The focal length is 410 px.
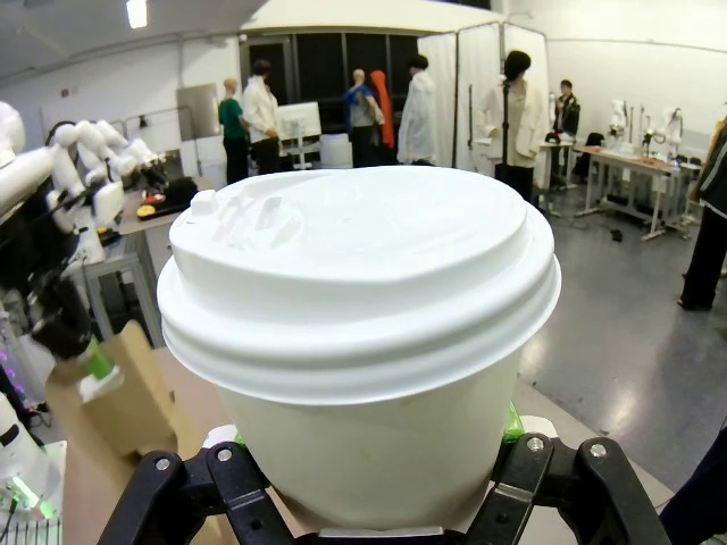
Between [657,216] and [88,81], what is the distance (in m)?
7.779

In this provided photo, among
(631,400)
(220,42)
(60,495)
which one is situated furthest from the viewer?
(220,42)

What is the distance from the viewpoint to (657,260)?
126.65 inches

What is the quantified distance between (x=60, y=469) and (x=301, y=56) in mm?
6538

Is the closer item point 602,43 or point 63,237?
point 63,237

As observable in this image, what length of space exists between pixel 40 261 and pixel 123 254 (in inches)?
74.72

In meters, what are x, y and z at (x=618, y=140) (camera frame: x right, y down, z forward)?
(3.044, -1.699, 4.095)

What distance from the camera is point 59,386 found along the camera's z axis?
11.93 inches

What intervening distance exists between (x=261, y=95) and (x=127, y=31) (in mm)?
2429

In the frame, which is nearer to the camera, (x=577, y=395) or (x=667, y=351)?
(x=577, y=395)

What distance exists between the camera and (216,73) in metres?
5.488

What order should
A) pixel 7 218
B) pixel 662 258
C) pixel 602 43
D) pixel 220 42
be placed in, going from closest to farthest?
1. pixel 7 218
2. pixel 662 258
3. pixel 602 43
4. pixel 220 42

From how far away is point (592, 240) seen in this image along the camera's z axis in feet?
12.260

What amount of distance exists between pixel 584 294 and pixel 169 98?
5.910 meters

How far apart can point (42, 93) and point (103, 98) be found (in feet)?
3.336

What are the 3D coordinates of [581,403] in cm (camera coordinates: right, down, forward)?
(109.0, 60.9, 182.2)

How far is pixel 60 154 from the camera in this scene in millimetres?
1511

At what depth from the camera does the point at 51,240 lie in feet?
0.914

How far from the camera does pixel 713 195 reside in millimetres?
2026

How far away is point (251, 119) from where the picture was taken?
390.7cm

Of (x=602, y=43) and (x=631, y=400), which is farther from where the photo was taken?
(x=602, y=43)

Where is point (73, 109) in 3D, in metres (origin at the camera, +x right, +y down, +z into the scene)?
(-4.192, -2.493, 4.551)

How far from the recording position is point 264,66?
12.756 ft
